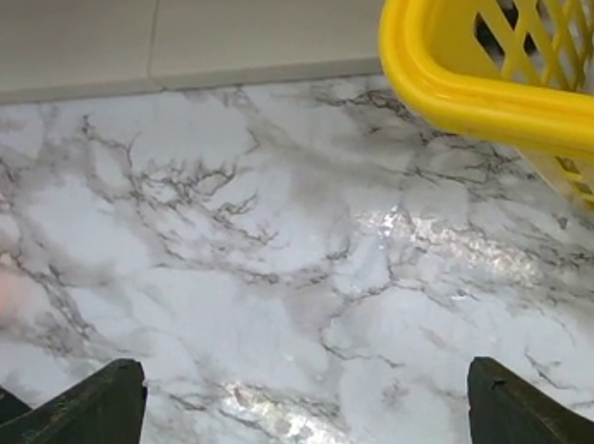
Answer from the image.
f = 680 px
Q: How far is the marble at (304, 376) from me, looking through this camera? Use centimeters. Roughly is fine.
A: 43 cm
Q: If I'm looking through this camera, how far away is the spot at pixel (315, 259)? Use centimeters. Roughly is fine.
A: 44 cm
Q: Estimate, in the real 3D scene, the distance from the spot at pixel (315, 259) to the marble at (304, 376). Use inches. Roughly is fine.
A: 3 in
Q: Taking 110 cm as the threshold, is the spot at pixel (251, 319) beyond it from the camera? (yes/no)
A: no
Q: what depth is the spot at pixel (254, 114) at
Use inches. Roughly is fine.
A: 19 in
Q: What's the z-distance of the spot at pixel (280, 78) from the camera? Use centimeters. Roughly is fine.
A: 46 cm
